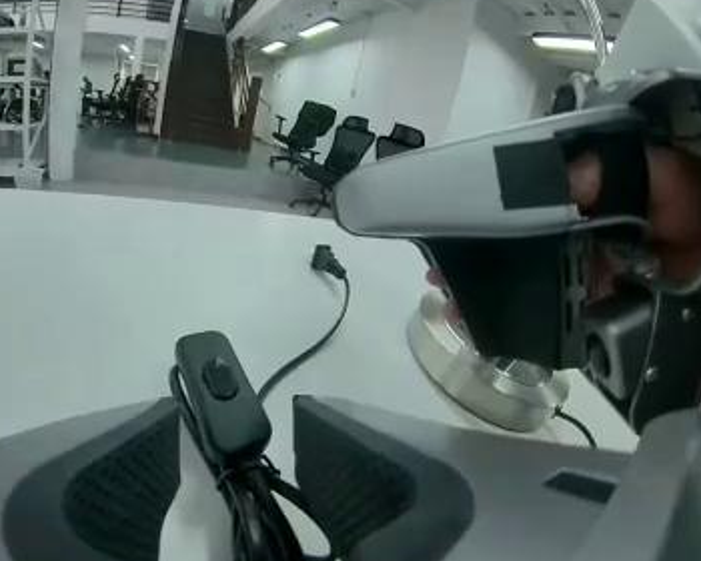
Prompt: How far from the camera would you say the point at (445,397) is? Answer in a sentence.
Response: It's about 8.5 inches away.

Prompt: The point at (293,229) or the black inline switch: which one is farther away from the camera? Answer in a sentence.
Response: The point at (293,229) is further away.

